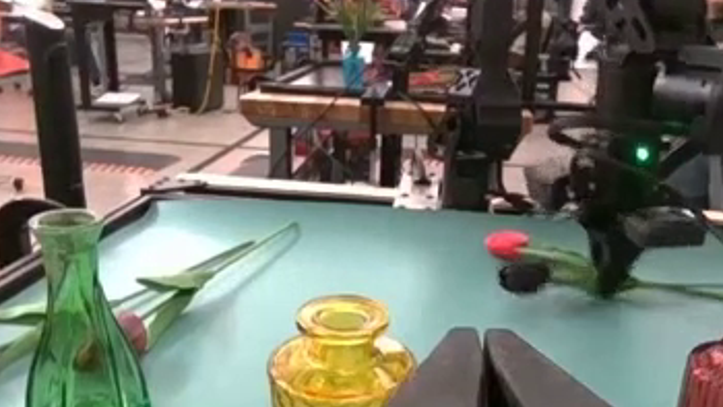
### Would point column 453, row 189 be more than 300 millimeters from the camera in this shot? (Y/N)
Y

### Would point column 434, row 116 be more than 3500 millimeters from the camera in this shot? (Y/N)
N

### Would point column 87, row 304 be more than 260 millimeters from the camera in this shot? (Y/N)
Y

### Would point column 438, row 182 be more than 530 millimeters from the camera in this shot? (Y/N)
Y

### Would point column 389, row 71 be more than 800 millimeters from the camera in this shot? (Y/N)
Y

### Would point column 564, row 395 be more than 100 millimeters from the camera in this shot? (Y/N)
N

